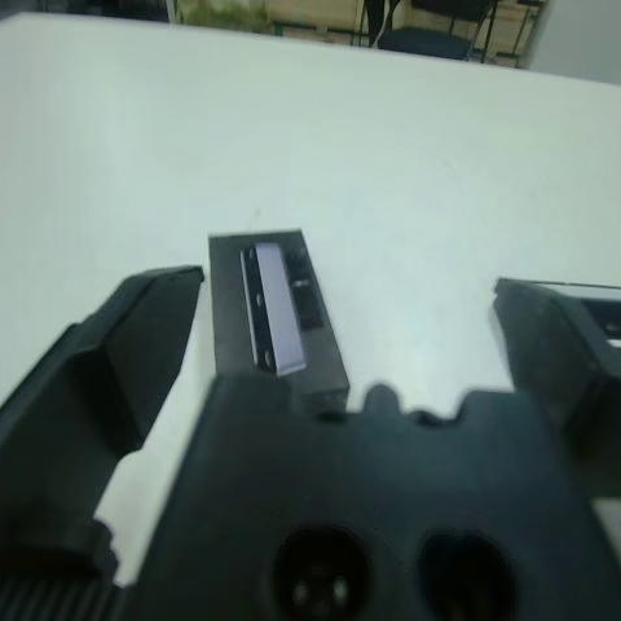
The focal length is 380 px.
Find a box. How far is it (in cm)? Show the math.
Position in the image: (272, 322)
Endpoints: (214, 327), (329, 320)
Apparent span = √((329 - 214)² + (327 - 320)²) = 115 px
True span ≈ 5.3 cm
Distance from the camera = focal length × true span / apparent span = 380 × 5.3 / 115 = 17.5 cm
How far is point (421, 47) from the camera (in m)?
2.066
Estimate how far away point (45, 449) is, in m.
0.063
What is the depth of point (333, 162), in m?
0.346
